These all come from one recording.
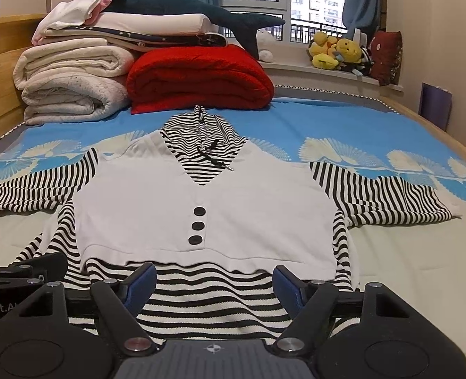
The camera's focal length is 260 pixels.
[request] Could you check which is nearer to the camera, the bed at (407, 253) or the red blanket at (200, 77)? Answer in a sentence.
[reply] Of the two, the bed at (407, 253) and the red blanket at (200, 77), the one nearest the camera is the bed.
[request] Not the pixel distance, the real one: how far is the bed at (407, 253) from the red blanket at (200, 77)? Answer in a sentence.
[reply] A string stretched from the bed at (407, 253) to the red blanket at (200, 77) would measure 84.3 centimetres.
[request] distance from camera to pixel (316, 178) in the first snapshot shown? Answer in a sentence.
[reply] The image puts pixel (316, 178) in the first snapshot shown at a depth of 53.2 centimetres.
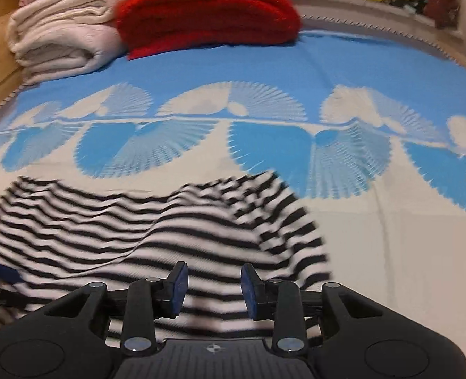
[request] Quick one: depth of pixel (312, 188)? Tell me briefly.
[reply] Pixel (312, 188) lies at roughly 30.8 centimetres from the camera.
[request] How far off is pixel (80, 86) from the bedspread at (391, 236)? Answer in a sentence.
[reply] Pixel (80, 86) lies at a distance from the bedspread at (391, 236) of about 85.4 centimetres.
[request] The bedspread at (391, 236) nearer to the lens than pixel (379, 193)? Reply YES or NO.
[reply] YES
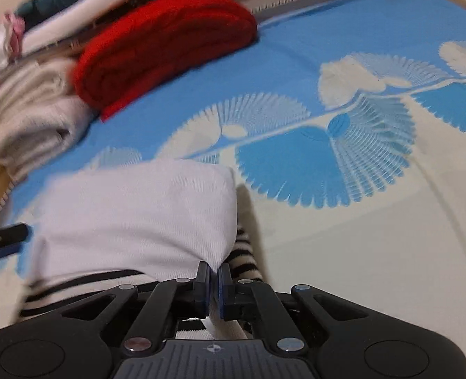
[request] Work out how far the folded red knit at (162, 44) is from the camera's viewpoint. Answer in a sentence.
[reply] The camera sees the folded red knit at (162, 44) at a depth of 61.8 centimetres.
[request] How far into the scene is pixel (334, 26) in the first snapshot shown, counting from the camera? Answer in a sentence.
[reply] Pixel (334, 26) in the first snapshot shown lies at roughly 185.5 centimetres from the camera.
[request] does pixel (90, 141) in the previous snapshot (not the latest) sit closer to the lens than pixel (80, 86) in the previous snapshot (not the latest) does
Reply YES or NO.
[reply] YES
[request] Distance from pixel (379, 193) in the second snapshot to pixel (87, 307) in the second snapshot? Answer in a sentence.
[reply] In the real scene, pixel (87, 307) in the second snapshot and pixel (379, 193) in the second snapshot are separated by 32.5 centimetres, point to point.
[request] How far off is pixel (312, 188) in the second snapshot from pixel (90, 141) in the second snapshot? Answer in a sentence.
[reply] The estimated distance from pixel (312, 188) in the second snapshot to pixel (90, 141) in the second snapshot is 39.6 centimetres.
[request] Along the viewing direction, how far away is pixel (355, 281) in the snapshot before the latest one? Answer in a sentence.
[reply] Pixel (355, 281) in the snapshot before the latest one appears at a camera distance of 22.2 centimetres.
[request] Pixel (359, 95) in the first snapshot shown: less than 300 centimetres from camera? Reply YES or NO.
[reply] YES
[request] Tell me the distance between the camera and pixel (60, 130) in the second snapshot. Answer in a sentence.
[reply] Pixel (60, 130) in the second snapshot has a depth from the camera of 48.0 centimetres.
